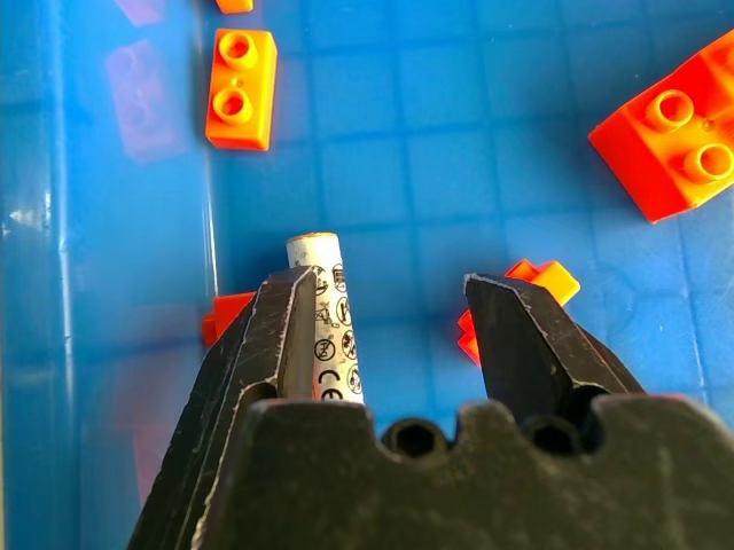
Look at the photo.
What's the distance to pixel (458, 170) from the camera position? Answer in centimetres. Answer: Roughly 13.2 centimetres from the viewpoint.
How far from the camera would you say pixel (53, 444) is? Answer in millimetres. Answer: Pixel (53, 444) sits about 68 millimetres away.
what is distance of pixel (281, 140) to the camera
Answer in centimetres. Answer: 13.4 centimetres from the camera.
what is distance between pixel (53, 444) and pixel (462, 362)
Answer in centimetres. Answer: 9.4 centimetres or so.
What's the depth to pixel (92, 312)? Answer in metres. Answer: Looks like 0.076 metres.
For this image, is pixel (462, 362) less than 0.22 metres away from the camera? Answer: Yes.
